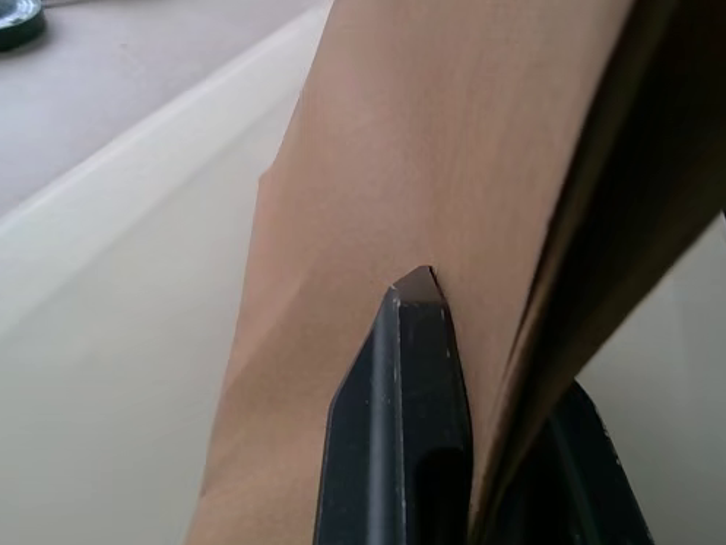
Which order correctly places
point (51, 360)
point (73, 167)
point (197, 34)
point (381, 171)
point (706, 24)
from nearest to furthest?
point (706, 24) → point (381, 171) → point (51, 360) → point (73, 167) → point (197, 34)

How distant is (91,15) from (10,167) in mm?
218

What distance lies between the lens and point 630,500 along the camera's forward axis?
0.193 ft

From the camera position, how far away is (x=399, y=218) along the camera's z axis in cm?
11.3

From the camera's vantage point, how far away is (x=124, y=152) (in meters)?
0.330

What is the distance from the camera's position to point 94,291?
0.250m

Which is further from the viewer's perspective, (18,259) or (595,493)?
(18,259)

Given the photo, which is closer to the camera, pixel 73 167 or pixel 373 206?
pixel 373 206

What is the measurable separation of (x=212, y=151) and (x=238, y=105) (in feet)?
0.204

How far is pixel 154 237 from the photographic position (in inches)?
11.08

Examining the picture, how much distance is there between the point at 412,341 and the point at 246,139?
317 mm

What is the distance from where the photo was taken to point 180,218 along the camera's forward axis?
296mm

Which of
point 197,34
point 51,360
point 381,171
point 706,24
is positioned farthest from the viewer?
point 197,34

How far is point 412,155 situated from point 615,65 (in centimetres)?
5.4

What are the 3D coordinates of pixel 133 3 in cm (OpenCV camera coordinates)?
(-19.5, -23.0, 48.9)

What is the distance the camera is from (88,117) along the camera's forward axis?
351 mm

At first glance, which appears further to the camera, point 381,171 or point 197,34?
point 197,34

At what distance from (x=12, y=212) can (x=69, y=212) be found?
2.4 centimetres

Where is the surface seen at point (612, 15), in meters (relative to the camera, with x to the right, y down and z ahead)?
(0.028, -0.029, 0.062)

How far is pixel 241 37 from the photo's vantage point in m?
0.478

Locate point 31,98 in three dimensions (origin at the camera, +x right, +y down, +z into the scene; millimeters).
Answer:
(-202, -107, 355)

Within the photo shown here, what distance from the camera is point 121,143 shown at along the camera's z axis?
336mm
